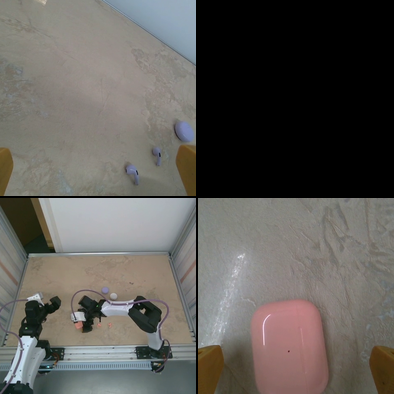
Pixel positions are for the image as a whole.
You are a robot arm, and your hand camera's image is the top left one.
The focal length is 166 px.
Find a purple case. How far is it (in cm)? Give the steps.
Location: (184, 131)
Edge pixels: (179, 122), (189, 141)
Apparent size = sqrt((189 - 179)^2 + (141 - 122)^2) = 21 px
True size: about 4.7 cm
Depth = focal length * true size / apparent size = 166 * 4.7 / 21 = 37.2 cm
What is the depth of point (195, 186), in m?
0.07
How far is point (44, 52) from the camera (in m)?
0.29
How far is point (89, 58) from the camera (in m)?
0.35
